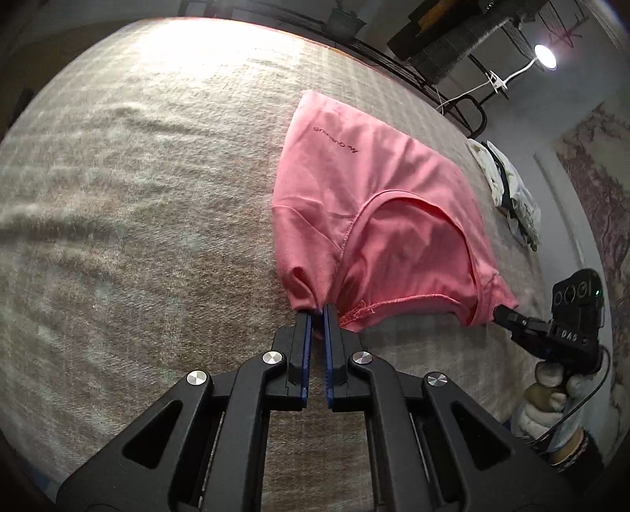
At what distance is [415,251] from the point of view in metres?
0.177

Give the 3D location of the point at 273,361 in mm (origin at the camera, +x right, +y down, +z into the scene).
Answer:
(-15, 39, 76)

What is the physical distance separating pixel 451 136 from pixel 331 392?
53.9 centimetres

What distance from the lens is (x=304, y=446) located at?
0.111 metres

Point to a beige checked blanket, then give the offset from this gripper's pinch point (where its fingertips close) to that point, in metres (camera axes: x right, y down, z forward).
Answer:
(138, 196), offset (-0.115, -0.069, -0.007)

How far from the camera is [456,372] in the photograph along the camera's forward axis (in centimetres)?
18.7

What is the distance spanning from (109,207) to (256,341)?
12.7 cm

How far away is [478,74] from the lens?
0.999 metres

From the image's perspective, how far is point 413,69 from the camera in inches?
36.25

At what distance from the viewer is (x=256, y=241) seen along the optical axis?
0.150 meters

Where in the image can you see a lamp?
(545, 56)

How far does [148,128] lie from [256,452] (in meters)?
0.213

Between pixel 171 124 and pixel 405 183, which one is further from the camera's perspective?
pixel 405 183

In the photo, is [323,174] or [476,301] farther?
[476,301]

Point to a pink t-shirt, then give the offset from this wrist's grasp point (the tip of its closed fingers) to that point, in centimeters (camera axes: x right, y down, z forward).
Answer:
(377, 205), offset (4.5, -6.7, 4.0)

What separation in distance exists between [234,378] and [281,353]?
0.020 meters

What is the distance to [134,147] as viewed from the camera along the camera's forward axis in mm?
132

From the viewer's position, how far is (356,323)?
14.5 cm

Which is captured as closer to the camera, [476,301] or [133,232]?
[133,232]

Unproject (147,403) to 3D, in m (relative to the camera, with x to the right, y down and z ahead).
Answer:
(-0.090, 0.082, 0.085)
